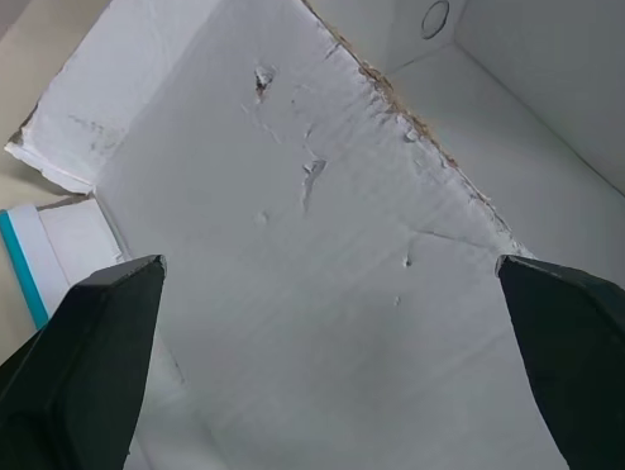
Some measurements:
Query: Measure how much further back the spot at pixel (299, 6) is relative to the spot at pixel (475, 360). No need to be exact. Use a full sentence.
Result: Seen from the camera, the spot at pixel (299, 6) lies further off than the spot at pixel (475, 360) by about 40 millimeters.
Query: Measure how much further back the spot at pixel (170, 128) is relative to the spot at pixel (411, 328). No need to be exact. Use a full sentence.
Result: Seen from the camera, the spot at pixel (170, 128) lies further off than the spot at pixel (411, 328) by about 60 millimeters.
Query: Measure how much further back the spot at pixel (414, 90) is relative to the spot at pixel (426, 226). No need to be exact. Use a full sentence.
Result: Seen from the camera, the spot at pixel (414, 90) lies further off than the spot at pixel (426, 226) by about 137 millimeters.
